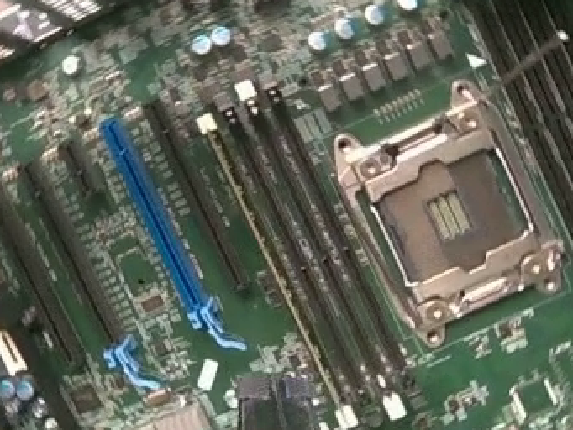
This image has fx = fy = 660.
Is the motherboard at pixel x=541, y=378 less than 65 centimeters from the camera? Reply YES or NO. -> YES
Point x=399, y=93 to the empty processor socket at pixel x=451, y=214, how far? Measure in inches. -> I get 2.3 inches.
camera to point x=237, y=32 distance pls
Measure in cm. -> 28.2 centimeters.
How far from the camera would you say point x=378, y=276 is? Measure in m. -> Roughly 0.301 meters from the viewpoint.
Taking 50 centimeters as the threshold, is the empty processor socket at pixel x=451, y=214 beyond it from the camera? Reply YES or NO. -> NO
